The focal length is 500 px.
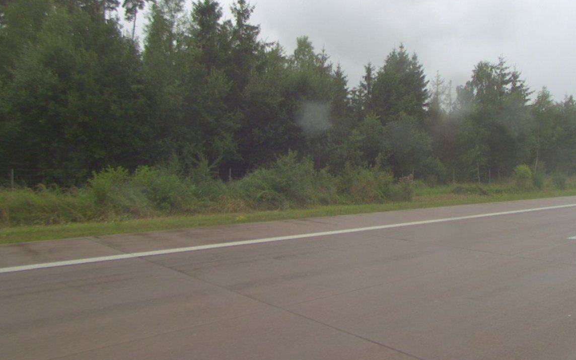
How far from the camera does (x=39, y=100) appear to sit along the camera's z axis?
23.5m

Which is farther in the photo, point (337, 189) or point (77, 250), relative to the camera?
point (337, 189)

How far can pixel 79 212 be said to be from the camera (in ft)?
58.0

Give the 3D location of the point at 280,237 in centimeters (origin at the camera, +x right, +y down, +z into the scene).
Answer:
(-15, 113, 1039)

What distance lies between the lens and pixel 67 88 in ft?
81.8

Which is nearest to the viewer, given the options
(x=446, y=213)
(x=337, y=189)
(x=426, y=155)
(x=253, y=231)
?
(x=253, y=231)

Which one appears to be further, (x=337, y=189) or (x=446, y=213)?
(x=337, y=189)

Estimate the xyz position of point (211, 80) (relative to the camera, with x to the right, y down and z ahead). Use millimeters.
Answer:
(-4123, -5141, 26961)

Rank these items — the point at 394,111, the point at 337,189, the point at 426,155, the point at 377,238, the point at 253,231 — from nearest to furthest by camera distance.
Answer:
1. the point at 377,238
2. the point at 253,231
3. the point at 337,189
4. the point at 426,155
5. the point at 394,111

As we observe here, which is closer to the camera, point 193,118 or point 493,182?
point 193,118

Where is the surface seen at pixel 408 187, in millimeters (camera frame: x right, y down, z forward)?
(7247, 406, 29935)

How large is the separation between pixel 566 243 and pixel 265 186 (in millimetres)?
15318

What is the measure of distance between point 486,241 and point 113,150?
21.1 metres

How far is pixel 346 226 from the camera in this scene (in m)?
12.1

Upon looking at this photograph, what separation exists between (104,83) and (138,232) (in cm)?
1601

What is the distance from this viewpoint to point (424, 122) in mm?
47778

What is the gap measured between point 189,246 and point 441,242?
469cm

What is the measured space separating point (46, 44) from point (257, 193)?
12.5 meters

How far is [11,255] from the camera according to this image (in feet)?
27.6

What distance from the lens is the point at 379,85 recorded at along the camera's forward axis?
43092 millimetres

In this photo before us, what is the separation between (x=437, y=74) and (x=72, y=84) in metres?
34.5

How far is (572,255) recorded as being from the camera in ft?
26.6

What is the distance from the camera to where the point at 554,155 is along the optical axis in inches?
2415
